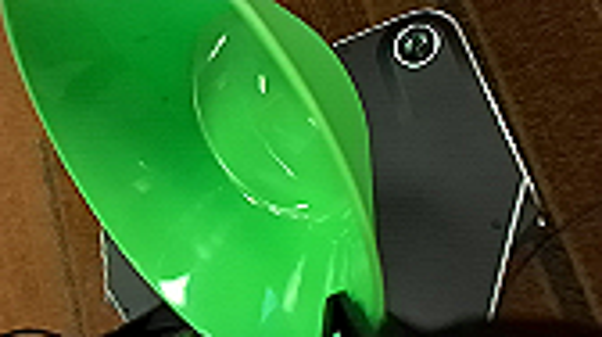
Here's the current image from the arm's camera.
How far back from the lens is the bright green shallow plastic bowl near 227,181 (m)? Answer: 0.203 m
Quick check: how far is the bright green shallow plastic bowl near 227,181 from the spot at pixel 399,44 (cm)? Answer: 33.0 cm
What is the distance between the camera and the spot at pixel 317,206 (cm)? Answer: 18.0 cm
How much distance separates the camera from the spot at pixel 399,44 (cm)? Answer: 42.5 cm
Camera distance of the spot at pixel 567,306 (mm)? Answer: 583 mm
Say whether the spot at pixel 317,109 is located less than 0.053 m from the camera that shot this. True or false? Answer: false
